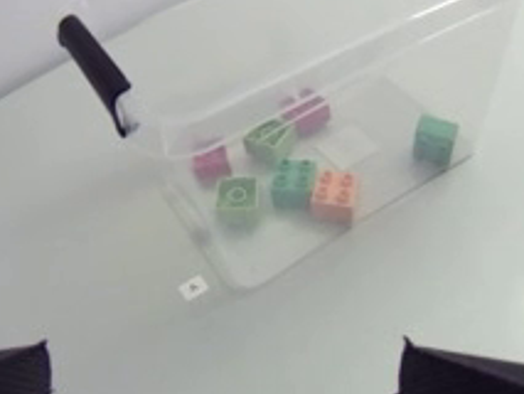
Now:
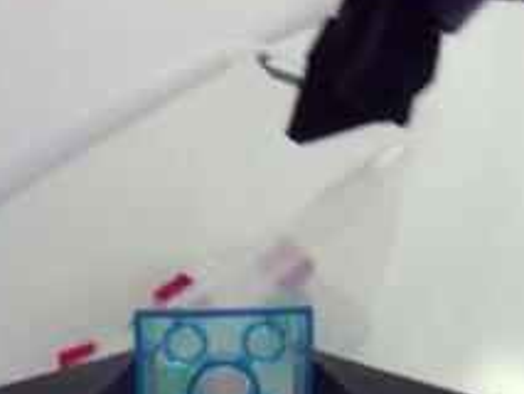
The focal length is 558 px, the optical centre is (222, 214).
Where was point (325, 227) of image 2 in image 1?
[452, 25]
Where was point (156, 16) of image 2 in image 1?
out of view
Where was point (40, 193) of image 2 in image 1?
out of view
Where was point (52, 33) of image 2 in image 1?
out of view
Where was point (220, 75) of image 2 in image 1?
out of view
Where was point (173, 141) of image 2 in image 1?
out of view
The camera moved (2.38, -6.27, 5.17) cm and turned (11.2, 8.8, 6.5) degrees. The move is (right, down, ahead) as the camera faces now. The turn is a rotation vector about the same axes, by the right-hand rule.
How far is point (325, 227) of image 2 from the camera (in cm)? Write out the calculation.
In image 1: (452, 25)
Lens distortion: too large to triangulate
Depth ≈ 25.0 cm
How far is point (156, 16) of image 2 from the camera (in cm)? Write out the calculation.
In image 1: out of view, so can't triangulate
Depth ≈ 66.9 cm
